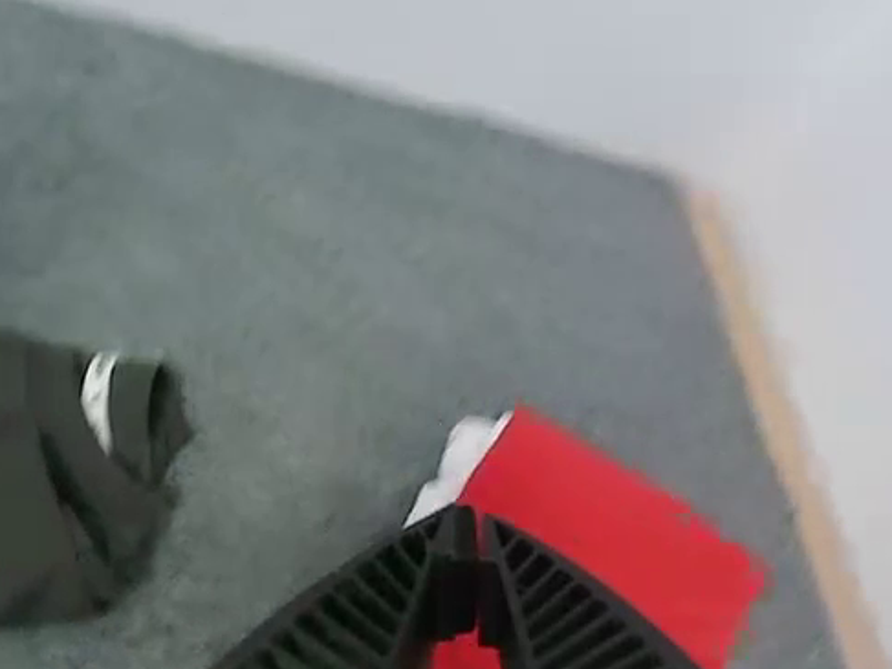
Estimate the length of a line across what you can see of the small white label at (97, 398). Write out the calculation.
Actual size ~ 3.8 cm
Endpoints: (95, 436), (101, 352)
Size in the image = sqrt((101 - 95)**2 + (436 - 352)**2) = 84 px
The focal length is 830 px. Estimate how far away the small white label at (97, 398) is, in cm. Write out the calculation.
Distance from the camera = focal length * actual size / size in the image = 830 * 3.8 / 84 = 37.5 cm
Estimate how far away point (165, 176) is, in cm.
45.4
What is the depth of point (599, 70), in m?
0.582
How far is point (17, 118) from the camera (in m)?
0.430
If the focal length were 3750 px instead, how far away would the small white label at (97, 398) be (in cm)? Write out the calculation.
Distance from the camera = focal length * actual size / size in the image = 3750 * 3.8 / 84 = 169.6 cm
